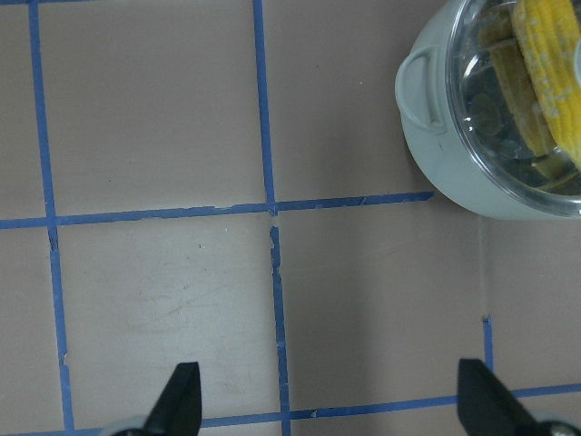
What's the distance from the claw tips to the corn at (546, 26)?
0.385 meters
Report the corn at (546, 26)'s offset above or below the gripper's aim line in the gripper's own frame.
0.206 meters up
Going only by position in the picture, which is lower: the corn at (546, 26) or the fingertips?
the fingertips
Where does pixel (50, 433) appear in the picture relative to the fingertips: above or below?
below
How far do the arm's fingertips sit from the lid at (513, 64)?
0.403 meters
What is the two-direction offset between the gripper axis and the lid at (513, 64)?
0.209 meters right, 0.184 meters up
